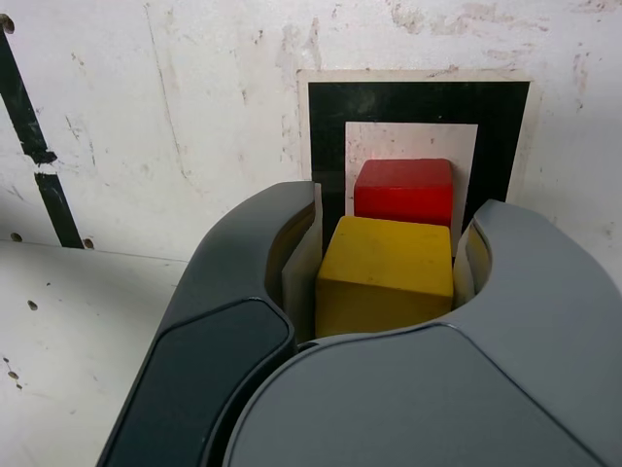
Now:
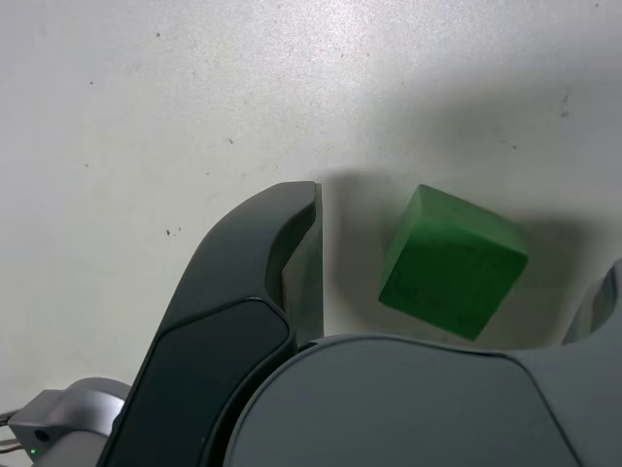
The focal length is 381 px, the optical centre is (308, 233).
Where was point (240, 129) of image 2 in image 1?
out of view
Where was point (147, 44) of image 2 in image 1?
out of view
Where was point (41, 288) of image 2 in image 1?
out of view
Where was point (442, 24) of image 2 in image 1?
out of view
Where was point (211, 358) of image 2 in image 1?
on the gripper
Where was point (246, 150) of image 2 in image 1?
out of view
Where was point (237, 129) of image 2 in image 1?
out of view
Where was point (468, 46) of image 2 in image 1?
out of view
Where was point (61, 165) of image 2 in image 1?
out of view
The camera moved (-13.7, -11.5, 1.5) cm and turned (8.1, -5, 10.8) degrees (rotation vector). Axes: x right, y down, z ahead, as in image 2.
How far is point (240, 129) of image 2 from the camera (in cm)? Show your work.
In image 1: out of view, so can't triangulate
Depth by eye ≈ 17.1 cm
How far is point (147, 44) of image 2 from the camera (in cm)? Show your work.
In image 1: out of view, so can't triangulate
Depth by eye ≈ 16.6 cm
